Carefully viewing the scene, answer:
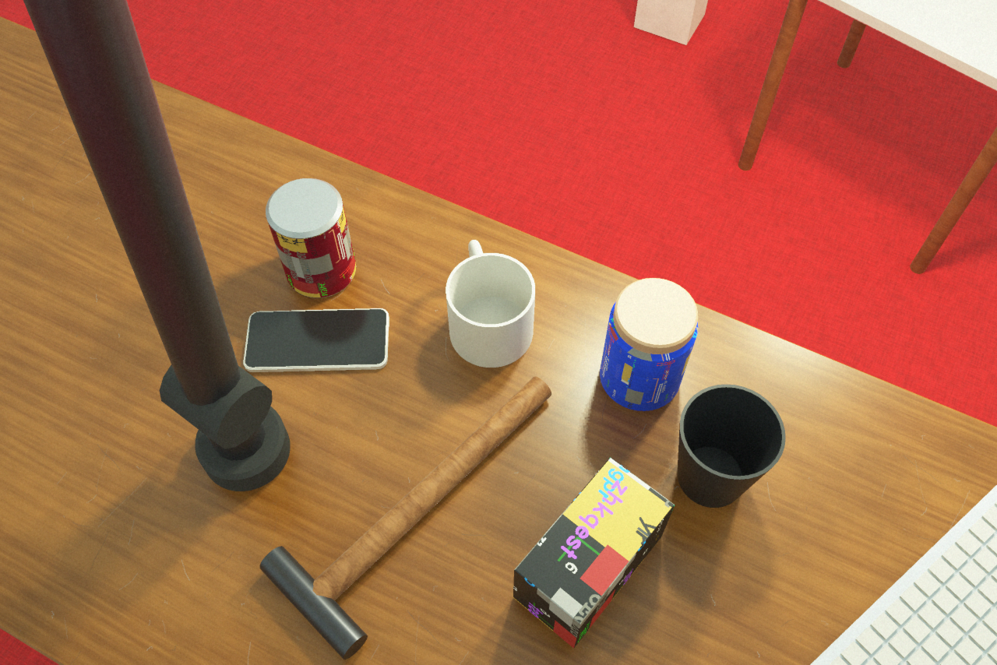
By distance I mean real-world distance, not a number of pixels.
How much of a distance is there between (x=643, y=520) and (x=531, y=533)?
0.121 metres

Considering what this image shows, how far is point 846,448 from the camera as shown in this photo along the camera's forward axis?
90.5cm

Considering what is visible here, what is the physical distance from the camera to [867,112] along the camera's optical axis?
198.1cm

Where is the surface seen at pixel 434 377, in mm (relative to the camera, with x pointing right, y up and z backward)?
(-64, -44, -946)

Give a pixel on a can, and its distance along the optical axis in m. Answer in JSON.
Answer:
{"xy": [311, 237], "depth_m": 0.905}

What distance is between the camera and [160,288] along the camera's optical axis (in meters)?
0.650

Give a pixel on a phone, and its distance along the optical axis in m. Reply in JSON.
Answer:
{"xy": [317, 340], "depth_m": 0.959}

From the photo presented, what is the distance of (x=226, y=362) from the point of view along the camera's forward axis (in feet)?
2.450

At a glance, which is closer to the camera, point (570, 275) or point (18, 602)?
point (18, 602)

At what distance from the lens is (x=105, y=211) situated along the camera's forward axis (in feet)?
3.464

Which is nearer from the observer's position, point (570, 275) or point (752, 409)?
point (752, 409)

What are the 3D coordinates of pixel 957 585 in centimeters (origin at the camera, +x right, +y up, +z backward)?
(39.3, -21.7, -82.0)

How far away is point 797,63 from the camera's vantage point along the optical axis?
6.745 ft

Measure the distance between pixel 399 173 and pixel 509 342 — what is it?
105.4cm

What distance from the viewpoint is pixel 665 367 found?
2.783ft

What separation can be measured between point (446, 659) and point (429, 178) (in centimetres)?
123.4

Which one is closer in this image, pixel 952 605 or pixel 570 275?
pixel 952 605

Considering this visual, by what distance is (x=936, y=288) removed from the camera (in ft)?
5.747

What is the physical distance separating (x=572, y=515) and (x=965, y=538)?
35.5cm
